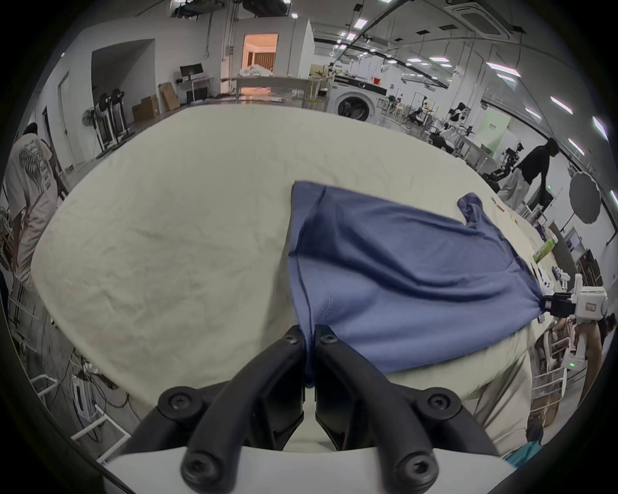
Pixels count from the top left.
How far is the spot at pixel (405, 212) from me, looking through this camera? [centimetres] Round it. 29 centimetres.
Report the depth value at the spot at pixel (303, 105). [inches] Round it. 65 inches.
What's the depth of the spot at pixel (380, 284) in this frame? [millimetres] 163 millimetres.
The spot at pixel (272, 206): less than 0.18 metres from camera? No.
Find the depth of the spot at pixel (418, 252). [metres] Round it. 0.24 metres.
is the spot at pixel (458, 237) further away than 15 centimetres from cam Yes.
